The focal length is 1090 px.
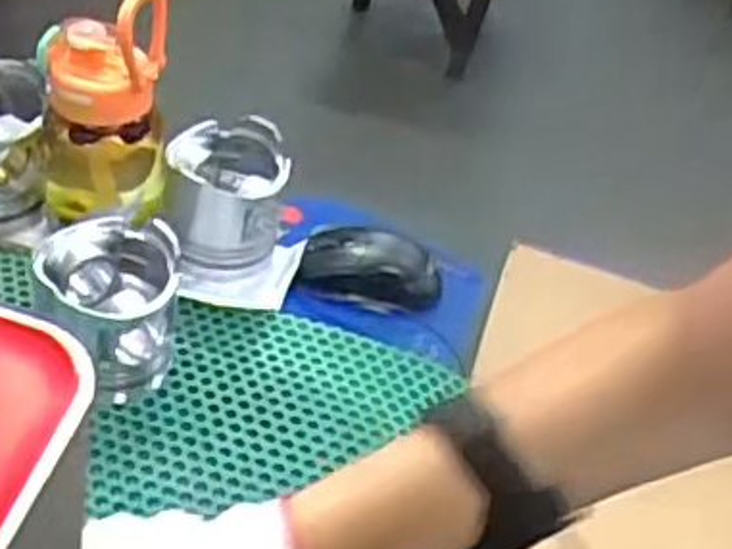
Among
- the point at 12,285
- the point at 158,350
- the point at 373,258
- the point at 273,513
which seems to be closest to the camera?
the point at 273,513

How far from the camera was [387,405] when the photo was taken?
0.761 meters

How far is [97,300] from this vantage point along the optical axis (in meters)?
0.712

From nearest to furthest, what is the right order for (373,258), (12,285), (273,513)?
(273,513) → (12,285) → (373,258)

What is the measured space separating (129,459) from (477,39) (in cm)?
218.8

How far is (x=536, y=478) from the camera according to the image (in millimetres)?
454

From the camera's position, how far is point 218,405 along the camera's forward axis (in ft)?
2.364

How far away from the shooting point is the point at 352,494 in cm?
43.8

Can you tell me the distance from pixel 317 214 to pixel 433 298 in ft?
0.471

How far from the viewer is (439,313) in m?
0.862

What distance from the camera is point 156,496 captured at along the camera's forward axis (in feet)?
2.149

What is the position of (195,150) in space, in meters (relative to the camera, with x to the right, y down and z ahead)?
(-0.134, -0.097, 0.847)

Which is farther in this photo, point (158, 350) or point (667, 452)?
point (158, 350)

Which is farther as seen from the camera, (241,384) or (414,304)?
(414,304)

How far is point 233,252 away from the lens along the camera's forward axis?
83.3cm

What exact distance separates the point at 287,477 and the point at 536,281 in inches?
46.47

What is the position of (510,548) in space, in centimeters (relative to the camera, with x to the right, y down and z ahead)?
(6.2, 12.0, 48.4)

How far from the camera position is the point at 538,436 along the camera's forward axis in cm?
44.6

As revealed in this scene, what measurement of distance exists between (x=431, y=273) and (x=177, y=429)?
0.266 m

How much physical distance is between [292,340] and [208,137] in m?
0.183

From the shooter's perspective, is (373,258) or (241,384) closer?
(241,384)

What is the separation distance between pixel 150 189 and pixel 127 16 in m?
0.152

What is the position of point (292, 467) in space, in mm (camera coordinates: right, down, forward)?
(-47, 125, 697)
